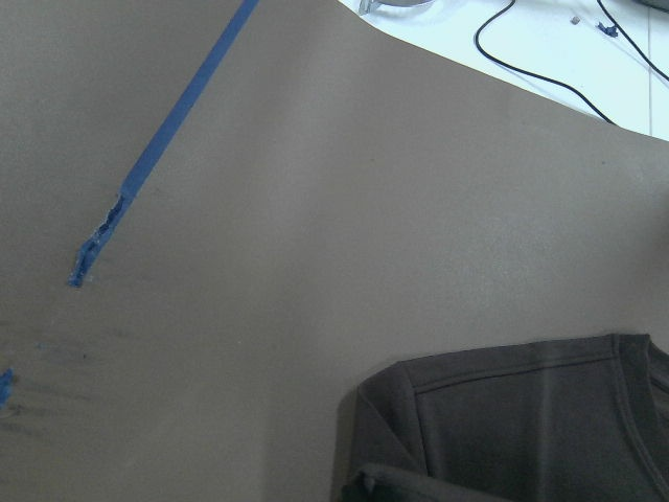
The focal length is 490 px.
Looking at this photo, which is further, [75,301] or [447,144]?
[447,144]

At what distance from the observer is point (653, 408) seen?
27.8 centimetres

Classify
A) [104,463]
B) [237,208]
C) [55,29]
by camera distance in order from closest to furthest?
[104,463] < [237,208] < [55,29]

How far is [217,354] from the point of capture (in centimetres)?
24.1

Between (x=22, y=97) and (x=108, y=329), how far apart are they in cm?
15.2

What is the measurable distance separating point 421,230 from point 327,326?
87 mm

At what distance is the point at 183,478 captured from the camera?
0.215m

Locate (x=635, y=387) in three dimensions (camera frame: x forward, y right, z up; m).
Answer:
(0.281, 0.174, -0.078)

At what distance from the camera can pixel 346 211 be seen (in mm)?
292

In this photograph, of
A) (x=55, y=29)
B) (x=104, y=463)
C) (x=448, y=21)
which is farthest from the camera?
(x=448, y=21)

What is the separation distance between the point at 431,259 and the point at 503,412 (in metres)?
0.092

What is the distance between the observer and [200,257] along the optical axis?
0.260m

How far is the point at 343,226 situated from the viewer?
287 mm

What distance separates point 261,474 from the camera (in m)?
0.222

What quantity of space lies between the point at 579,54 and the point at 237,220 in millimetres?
503

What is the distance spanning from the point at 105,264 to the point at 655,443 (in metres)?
0.313

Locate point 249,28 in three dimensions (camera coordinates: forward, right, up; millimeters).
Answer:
(339, -60, 157)

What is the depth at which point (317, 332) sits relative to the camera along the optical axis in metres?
0.256

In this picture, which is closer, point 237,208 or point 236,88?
point 237,208

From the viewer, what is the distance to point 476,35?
1.807 feet

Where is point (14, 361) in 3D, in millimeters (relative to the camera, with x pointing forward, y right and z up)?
(221, -146, -49)

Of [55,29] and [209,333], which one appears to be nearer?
[209,333]

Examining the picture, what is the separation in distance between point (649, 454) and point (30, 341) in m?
0.324
